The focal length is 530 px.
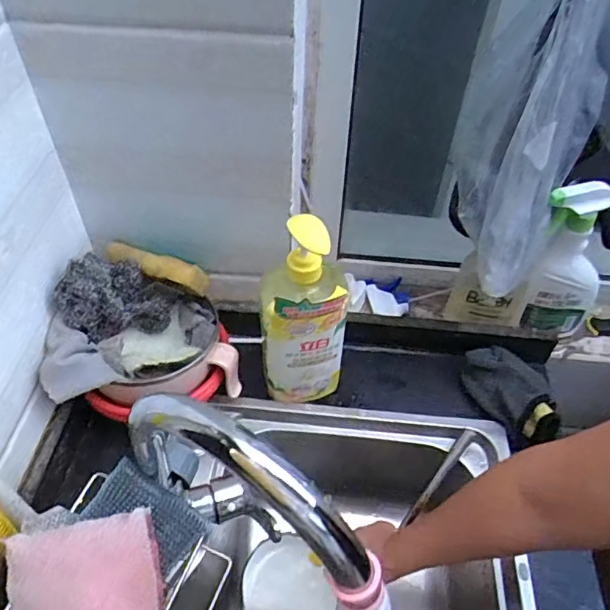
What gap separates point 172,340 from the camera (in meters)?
0.632

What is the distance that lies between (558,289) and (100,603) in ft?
1.997

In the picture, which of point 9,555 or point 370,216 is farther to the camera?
point 370,216

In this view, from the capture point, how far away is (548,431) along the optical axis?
0.634 metres

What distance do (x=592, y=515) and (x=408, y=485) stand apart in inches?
14.38

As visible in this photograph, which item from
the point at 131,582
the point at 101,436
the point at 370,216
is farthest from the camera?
the point at 370,216

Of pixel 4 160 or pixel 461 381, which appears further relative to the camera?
pixel 461 381

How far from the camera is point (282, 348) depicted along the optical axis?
22.94 inches

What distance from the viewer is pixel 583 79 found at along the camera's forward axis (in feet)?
1.674

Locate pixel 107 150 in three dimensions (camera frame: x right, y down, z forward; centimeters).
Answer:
(-20.6, -16.1, 55.1)

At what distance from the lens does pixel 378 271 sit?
2.622 feet

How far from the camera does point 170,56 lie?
0.467 metres

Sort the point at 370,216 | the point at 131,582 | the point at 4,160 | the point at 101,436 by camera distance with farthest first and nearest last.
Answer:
1. the point at 370,216
2. the point at 101,436
3. the point at 4,160
4. the point at 131,582

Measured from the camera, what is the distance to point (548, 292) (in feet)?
2.245

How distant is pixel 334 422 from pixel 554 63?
44.8 centimetres

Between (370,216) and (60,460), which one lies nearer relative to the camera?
(60,460)

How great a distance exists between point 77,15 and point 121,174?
0.161m

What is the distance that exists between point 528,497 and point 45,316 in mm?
491

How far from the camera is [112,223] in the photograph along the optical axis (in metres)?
0.627

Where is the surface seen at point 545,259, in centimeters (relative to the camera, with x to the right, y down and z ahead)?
(29.7, -5.6, 65.1)

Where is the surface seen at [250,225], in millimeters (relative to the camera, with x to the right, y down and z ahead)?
(-63, -92, 612)

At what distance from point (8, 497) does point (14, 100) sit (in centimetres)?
35.9

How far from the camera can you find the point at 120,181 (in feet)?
1.903
